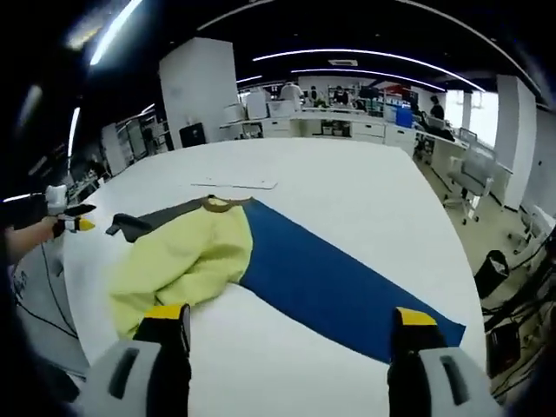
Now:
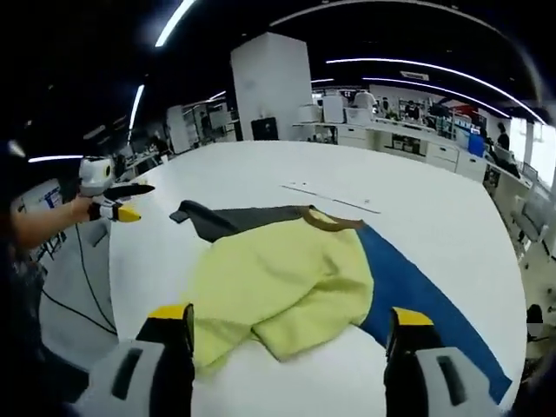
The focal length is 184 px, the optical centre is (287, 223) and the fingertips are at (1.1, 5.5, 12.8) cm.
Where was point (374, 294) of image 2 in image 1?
[252, 255]
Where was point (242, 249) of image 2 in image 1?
[154, 241]
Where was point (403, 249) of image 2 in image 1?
[290, 214]
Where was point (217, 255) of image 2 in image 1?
[136, 250]
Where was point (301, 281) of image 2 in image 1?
[190, 254]
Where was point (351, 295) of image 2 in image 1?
[232, 259]
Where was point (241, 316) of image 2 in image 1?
[148, 288]
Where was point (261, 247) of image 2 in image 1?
[168, 236]
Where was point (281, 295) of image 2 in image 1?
[176, 267]
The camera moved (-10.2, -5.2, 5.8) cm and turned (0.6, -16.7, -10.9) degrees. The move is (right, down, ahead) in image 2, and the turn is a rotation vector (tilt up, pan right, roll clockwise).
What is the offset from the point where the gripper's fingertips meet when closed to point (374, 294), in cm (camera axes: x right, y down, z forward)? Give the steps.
Same point in image 1: (252, 255)
Lens distortion: too large to triangulate
Depth by eye ≈ 22.4 cm
Right of the camera ≈ 12.3 cm
Down from the camera ≈ 10.0 cm
From the fingertips = (right, down, depth) − fingertips = (12.3, 10.0, 22.4) − (1.1, 5.5, 12.8) = (11.2, 4.5, 9.6) cm
Between the fingers? no
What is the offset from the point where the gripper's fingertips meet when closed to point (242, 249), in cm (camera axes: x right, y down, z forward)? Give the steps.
Same point in image 1: (154, 241)
Lens distortion: too large to triangulate
Depth by eye ≈ 33.0 cm
Right of the camera ≈ -8.2 cm
Down from the camera ≈ 4.8 cm
From the fingertips = (right, down, depth) − fingertips = (-8.2, 4.8, 33.0) − (1.1, 5.5, 12.8) = (-9.3, -0.7, 20.2) cm
Between the fingers? no
